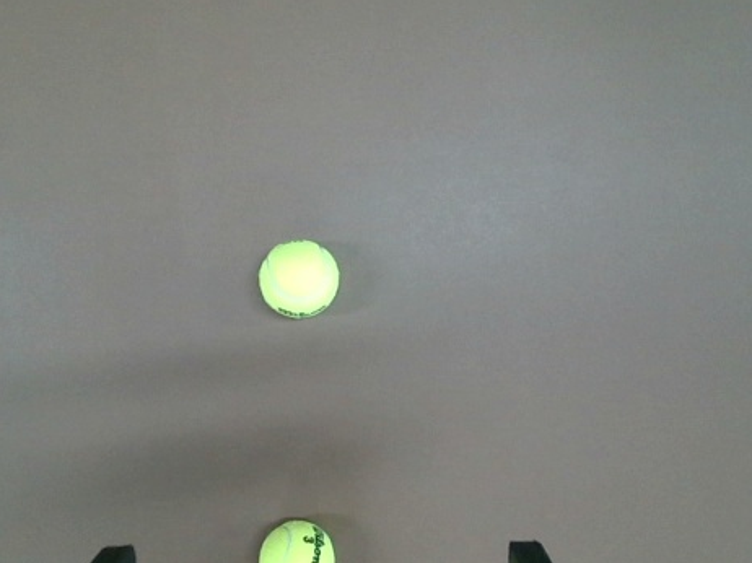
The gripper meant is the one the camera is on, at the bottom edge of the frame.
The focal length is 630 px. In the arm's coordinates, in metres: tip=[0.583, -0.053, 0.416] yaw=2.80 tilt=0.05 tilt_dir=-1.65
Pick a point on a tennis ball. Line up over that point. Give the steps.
Tennis ball: pixel (298, 558)
Going straight down, the gripper lands at: (355, 357)
Gap right in the picture ~ -0.049 m
Gap up in the picture ~ -0.166 m
Picture right, in the arm's axes = (cos(yaw), sin(yaw)) = (cos(2.80), sin(2.80)) = (-0.942, 0.335)
Picture up, in the arm's axes = (-sin(yaw), cos(yaw)) = (-0.335, -0.942)
Move = gap right * picture right + gap up * picture up = -0.049 * (-0.942, 0.335) + (-0.166) * (-0.335, -0.942) = (0.102, 0.140) m
Target = tip + move = (0.583, -0.053) + (0.102, 0.140) = (0.685, 0.087) m
Length of the move = sqrt(0.102**2 + 0.140**2) = 0.173 m
Lined up before the move (within 0.02 m)? 0.173 >= 0.02, so no
